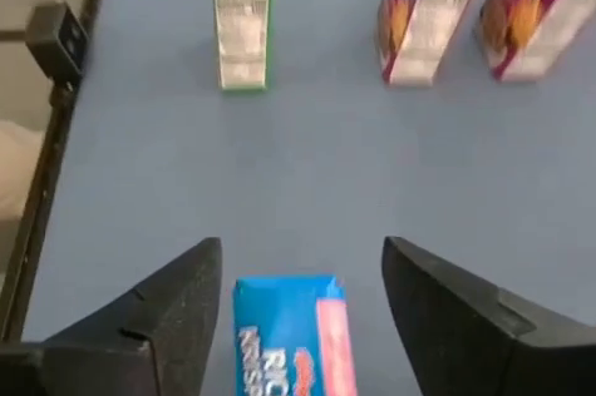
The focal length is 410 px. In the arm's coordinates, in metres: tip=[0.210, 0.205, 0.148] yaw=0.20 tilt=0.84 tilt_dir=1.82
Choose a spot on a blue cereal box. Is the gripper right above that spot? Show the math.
Blue cereal box: pixel (296, 384)
Where the gripper would land: (309, 295)
Offset right in the image ≈ -0.006 m
Offset up in the image ≈ -0.027 m
Image right, in the arm's axes = (cos(yaw), sin(yaw)) = (cos(0.20), sin(0.20)) = (0.980, 0.199)
Image up, in the arm's axes = (-sin(yaw), cos(yaw)) = (-0.199, 0.980)
Move = offset right × image right + offset up × image up = -0.006 × (0.980, 0.199) + (-0.027) × (-0.199, 0.980) = (-0.001, -0.028) m
Goal = tip + move = (0.210, 0.205) + (-0.001, -0.028) = (0.209, 0.177) m
Length of the move = √((-0.001)² + (-0.028)²) = 0.028 m
Lined up (within 0.02 m)? 0.028 ≥ 0.02, so no
